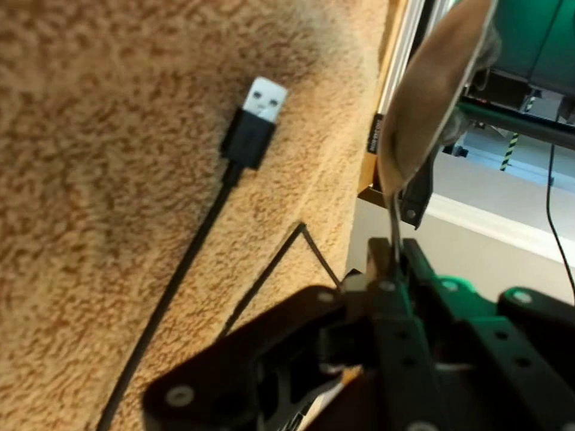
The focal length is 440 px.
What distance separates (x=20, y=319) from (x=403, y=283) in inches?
3.87

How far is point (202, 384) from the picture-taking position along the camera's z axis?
0.09m

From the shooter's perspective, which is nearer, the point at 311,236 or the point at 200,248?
the point at 200,248

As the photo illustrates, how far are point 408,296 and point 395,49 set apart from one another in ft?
1.04

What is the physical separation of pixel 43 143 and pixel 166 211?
4.7 cm

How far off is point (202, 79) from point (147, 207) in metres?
0.04

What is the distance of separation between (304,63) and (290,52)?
0.01 meters

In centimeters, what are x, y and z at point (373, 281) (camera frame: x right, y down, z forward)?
(2.6, 2.0, 13.0)

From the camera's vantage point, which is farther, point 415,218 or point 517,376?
point 415,218

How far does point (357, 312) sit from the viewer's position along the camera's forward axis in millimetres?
122

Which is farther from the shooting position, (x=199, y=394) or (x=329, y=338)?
(x=329, y=338)

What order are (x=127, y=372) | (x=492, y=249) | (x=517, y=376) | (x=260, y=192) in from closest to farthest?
(x=517, y=376)
(x=127, y=372)
(x=260, y=192)
(x=492, y=249)

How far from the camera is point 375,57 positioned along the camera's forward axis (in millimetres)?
248

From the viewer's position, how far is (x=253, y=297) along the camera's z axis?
0.762 feet

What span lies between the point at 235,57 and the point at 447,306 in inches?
3.74

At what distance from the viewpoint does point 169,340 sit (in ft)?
0.54

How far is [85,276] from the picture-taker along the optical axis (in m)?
0.12

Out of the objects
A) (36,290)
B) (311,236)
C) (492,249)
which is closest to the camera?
(36,290)

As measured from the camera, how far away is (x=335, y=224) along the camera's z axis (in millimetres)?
315

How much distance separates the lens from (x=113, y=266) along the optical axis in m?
0.12

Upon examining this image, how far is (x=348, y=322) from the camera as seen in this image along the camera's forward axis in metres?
0.12

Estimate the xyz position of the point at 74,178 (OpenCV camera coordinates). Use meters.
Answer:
(-0.048, -0.008, 0.101)

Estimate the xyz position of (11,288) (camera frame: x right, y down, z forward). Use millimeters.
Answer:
(-59, 16, 97)
